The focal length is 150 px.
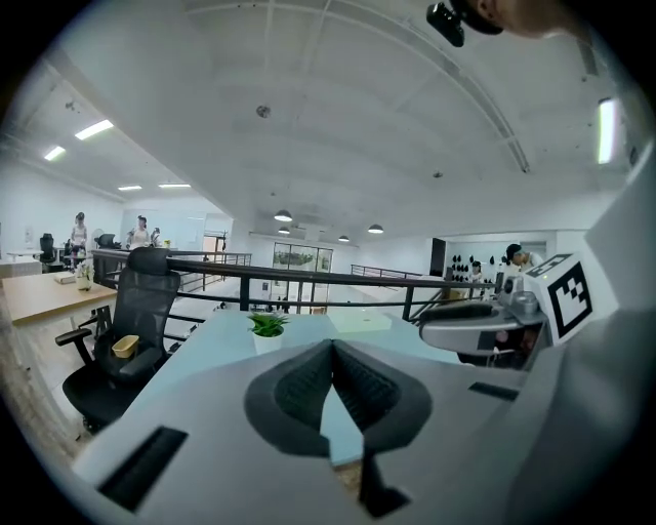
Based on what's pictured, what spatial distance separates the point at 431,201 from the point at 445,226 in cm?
94.4

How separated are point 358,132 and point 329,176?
181.1cm

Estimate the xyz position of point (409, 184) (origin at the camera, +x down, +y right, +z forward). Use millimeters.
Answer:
(-2368, 2403, 3989)

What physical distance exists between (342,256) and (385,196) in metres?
4.455

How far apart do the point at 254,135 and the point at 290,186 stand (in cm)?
222.7

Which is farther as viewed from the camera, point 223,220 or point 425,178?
point 223,220

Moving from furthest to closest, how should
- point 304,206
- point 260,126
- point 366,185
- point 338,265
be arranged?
point 338,265, point 304,206, point 366,185, point 260,126

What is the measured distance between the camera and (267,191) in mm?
5110

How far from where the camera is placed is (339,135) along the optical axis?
270.2 cm

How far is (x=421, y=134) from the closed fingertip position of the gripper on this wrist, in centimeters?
372.0

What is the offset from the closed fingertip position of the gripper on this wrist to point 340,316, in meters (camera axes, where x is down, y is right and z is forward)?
(0.246, 0.062, 0.737)

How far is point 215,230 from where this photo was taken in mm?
4836

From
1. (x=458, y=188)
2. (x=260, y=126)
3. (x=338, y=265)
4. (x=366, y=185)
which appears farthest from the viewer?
(x=338, y=265)

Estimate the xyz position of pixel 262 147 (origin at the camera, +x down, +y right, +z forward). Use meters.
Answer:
(-2.808, -1.575, 3.038)

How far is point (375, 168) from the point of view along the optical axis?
3644 millimetres

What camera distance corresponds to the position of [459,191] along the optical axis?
3.208 meters

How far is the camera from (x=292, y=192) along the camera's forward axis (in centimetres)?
519.4

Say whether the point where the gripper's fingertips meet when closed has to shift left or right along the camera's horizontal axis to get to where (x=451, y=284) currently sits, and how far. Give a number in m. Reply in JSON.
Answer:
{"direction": "right", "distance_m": 1.474}

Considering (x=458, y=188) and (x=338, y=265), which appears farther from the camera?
(x=338, y=265)

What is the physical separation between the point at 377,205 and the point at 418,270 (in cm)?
285.9

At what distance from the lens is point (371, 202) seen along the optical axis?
545.3cm

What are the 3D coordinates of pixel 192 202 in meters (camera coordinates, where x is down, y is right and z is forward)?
(-2.203, -4.895, 4.278)

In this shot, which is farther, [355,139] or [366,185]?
[366,185]

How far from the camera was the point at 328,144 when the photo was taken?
2972 millimetres

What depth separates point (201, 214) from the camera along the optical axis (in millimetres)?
4482

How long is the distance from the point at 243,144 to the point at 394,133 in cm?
334.1

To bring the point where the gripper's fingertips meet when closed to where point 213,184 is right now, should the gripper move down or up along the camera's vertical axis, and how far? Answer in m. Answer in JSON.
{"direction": "up", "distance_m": 1.787}
